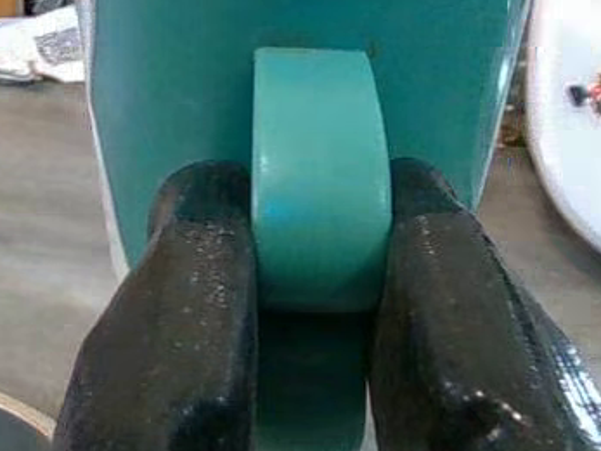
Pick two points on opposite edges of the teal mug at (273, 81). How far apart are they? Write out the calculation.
Physical size ≈ 6.9 cm
Edges: (92, 45), (497, 126)
Apparent size = √((497 - 92)² + (126 - 45)²) = 413 px
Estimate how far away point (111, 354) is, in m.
0.062
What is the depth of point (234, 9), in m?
0.092
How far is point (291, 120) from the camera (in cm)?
8.1
